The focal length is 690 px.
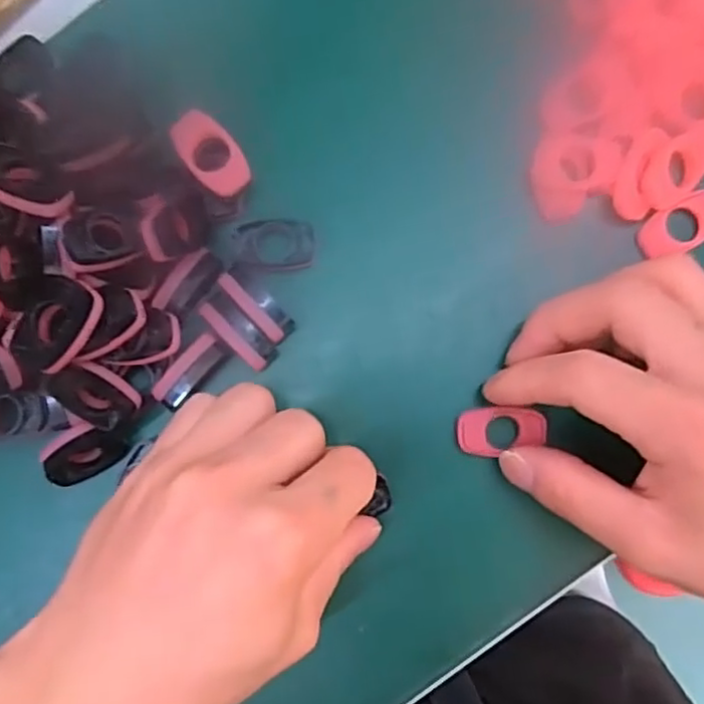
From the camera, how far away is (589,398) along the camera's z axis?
0.725 ft

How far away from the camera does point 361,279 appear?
278mm

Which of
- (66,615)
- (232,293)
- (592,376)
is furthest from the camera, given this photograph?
(232,293)

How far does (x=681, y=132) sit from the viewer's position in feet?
0.899

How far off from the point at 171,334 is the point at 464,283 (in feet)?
0.375

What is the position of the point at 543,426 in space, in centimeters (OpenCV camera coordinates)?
(7.2, 2.9, 26.5)

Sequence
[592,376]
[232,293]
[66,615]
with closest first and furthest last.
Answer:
[66,615]
[592,376]
[232,293]

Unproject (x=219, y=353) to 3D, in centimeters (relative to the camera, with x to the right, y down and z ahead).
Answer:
(-5.0, 0.1, 26.0)

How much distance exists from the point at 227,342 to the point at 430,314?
3.15 inches

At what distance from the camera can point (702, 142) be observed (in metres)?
0.273

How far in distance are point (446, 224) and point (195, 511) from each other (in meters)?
0.154

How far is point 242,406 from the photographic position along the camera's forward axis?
0.757 ft

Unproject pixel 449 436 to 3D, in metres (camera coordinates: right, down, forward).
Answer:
(0.038, 0.033, 0.269)

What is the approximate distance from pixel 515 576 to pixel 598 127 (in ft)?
0.572

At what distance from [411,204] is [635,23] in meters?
0.105

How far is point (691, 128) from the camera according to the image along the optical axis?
27.4cm

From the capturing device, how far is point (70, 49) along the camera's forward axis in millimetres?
284

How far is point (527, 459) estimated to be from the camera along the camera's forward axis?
0.251 m

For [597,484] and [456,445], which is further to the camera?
[456,445]

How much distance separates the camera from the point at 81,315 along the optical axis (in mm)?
226

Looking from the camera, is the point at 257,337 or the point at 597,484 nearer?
the point at 597,484

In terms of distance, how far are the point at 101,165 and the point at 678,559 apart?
0.243m

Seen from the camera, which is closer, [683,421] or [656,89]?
[683,421]
